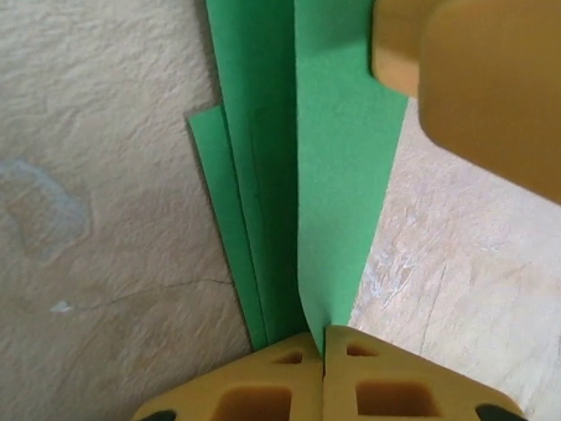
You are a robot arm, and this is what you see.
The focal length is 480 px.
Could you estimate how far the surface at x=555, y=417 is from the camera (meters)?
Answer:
Its depth is about 0.273 meters.
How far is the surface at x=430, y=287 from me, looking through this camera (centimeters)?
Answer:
Maybe 13.0 centimeters.
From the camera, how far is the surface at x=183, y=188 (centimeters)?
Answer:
Roughly 7.0 centimeters from the viewpoint.
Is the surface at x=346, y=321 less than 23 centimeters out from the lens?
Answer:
yes
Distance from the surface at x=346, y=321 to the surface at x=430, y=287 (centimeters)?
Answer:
Approximately 4.2 centimeters.
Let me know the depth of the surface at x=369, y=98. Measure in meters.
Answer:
The camera is 0.079 meters from the surface at x=369, y=98.
